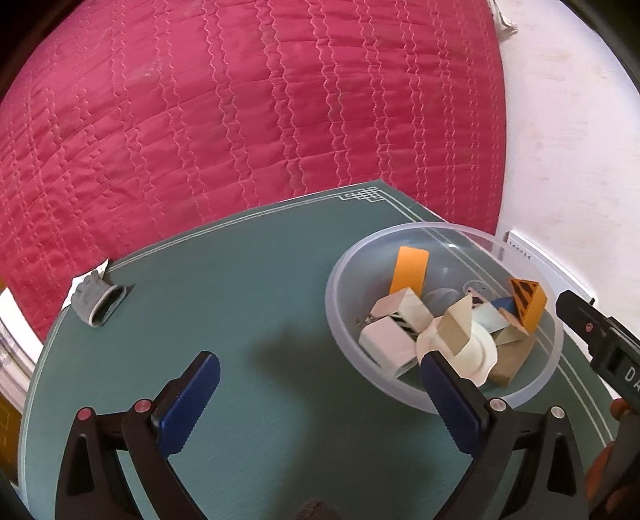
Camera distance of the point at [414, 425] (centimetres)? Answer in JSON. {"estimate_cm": 14.3}
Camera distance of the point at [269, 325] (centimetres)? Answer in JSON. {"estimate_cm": 23.3}
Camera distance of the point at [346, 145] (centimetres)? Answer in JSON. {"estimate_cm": 44.9}
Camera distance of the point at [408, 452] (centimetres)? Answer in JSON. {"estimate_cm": 12.8}
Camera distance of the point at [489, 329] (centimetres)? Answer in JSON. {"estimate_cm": 16.2}
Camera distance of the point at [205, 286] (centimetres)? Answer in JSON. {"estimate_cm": 29.4}
